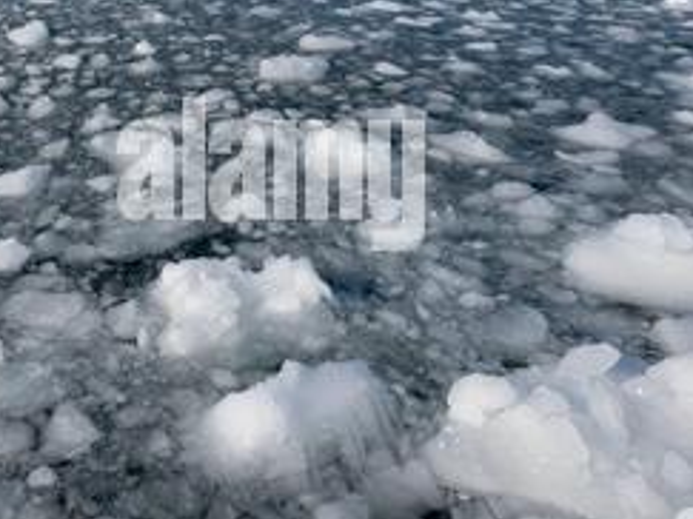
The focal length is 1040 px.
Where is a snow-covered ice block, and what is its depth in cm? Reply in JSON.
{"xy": [295, 426], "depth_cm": 410.4}
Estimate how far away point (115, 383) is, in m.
4.438
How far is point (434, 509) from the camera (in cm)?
376.8
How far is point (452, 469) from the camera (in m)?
3.923
